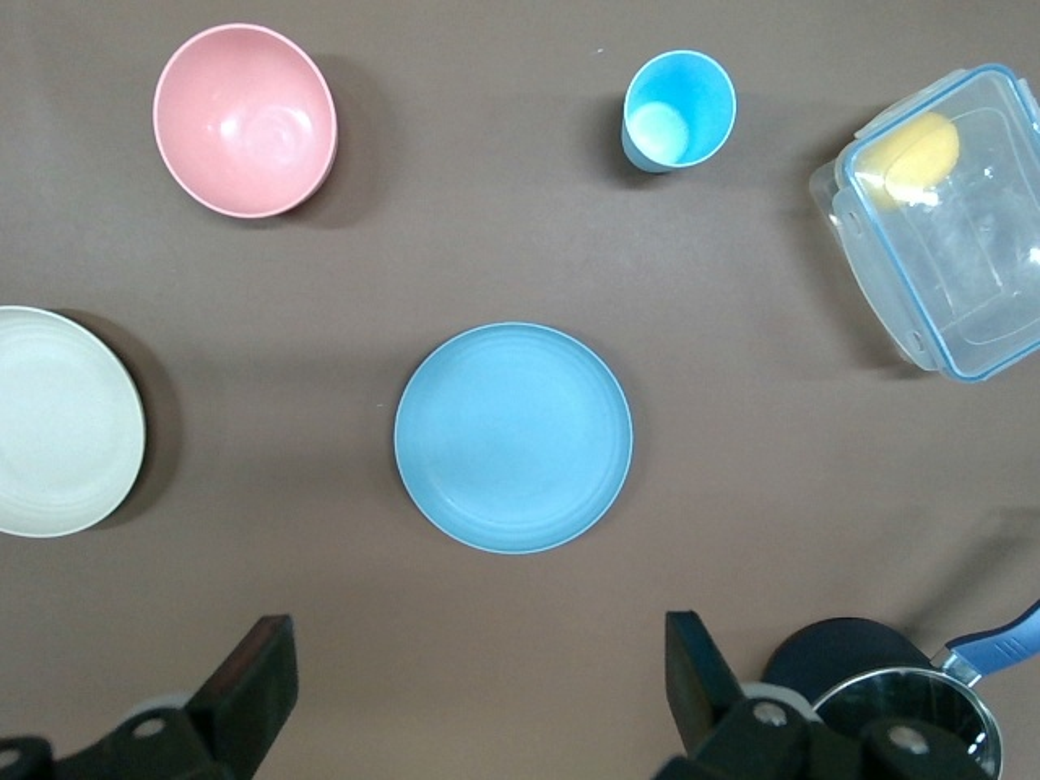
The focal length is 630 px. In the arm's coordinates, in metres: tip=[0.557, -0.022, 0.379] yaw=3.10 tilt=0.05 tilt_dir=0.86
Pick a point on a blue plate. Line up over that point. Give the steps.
Blue plate: at (514, 421)
Spot straight below the gripper: (519, 394)
Gap right in the image ≈ -0.005 m
Gap up in the image ≈ -0.024 m
Image right, in the arm's axes = (cos(yaw), sin(yaw)) = (cos(3.10), sin(3.10)) = (-0.999, 0.042)
Image up, in the arm's axes = (-sin(yaw), cos(yaw)) = (-0.042, -0.999)
Move = gap right × image right + gap up × image up = -0.005 × (-0.999, 0.042) + (-0.024) × (-0.042, -0.999) = (0.006, 0.024) m
New position = tip + move = (0.557, -0.022) + (0.006, 0.024) = (0.563, 0.002) m
Length of the move = √(0.006² + 0.024²) = 0.025 m
Already lined up (within 0.02 m)? 0.025 ≥ 0.02, so no
